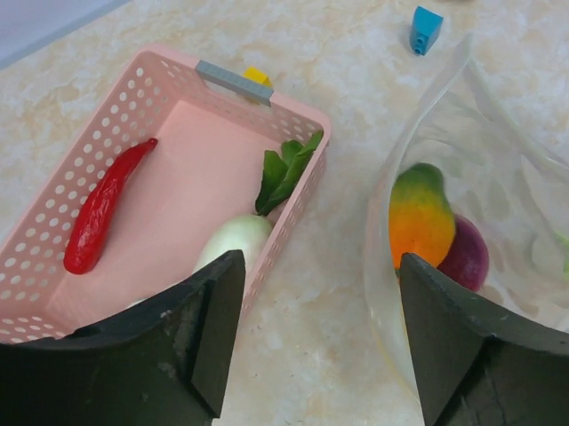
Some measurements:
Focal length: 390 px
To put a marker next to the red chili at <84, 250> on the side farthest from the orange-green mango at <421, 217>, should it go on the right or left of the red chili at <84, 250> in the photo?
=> Left.
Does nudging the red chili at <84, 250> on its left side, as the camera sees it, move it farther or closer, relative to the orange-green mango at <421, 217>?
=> Closer.
